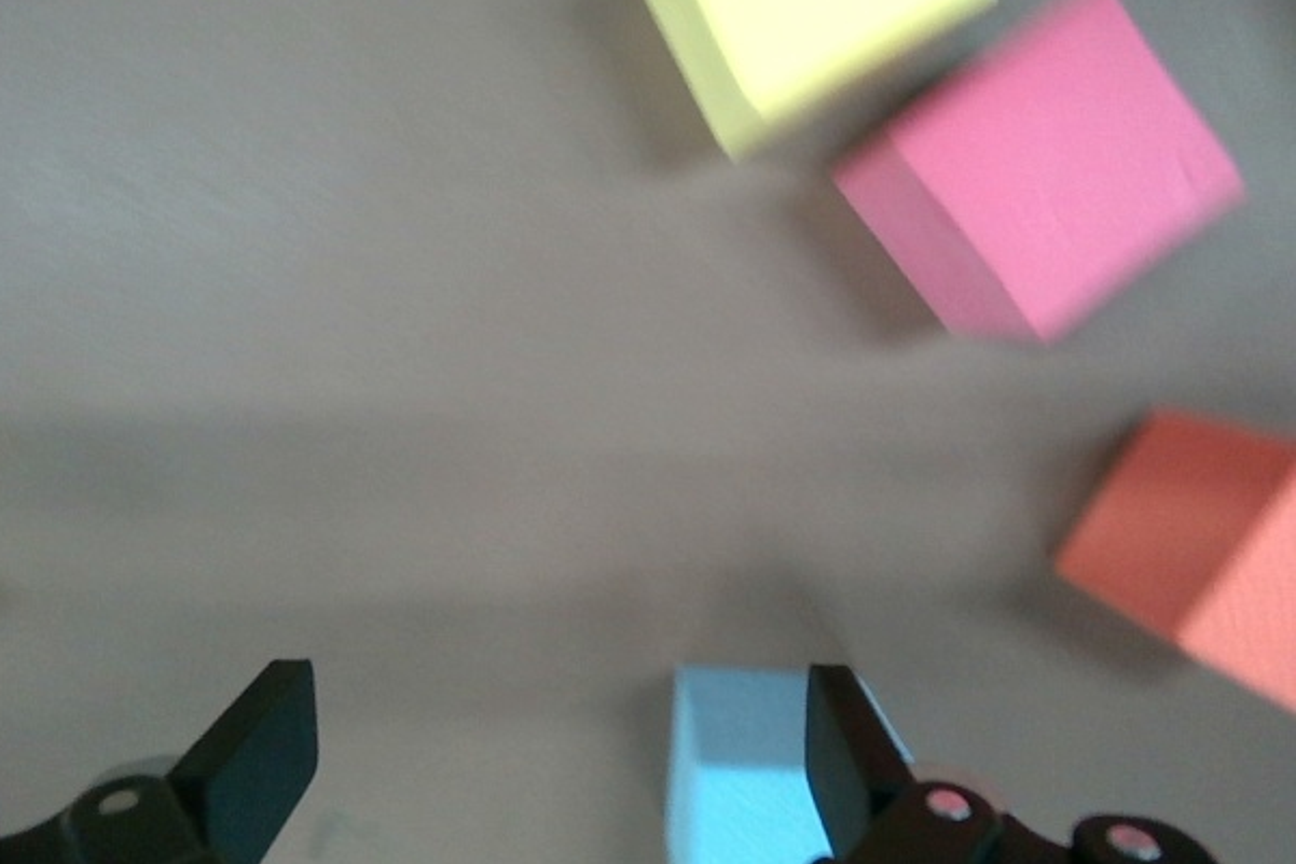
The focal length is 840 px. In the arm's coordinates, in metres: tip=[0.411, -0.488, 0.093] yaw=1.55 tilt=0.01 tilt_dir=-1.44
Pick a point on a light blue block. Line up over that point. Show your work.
Light blue block: at (738, 785)
Going straight down, the gripper lands at: (585, 561)
Error right in the image ≈ 0.041 m
Error up in the image ≈ -0.042 m
Image right, in the arm's axes = (cos(yaw), sin(yaw)) = (cos(1.55), sin(1.55)) = (0.021, 1.000)
Image up, in the arm's axes = (-sin(yaw), cos(yaw)) = (-1.000, 0.021)
Move = error right · image right + error up · image up = 0.041 · (0.021, 1.000) + (-0.042) · (-1.000, 0.021) = (0.043, 0.040) m
Target = tip + move = (0.411, -0.488) + (0.043, 0.040) = (0.454, -0.448) m
Length of the move = √(0.043² + 0.040²) = 0.059 m
Lined up already (within 0.02 m)? 0.059 ≥ 0.02, so no
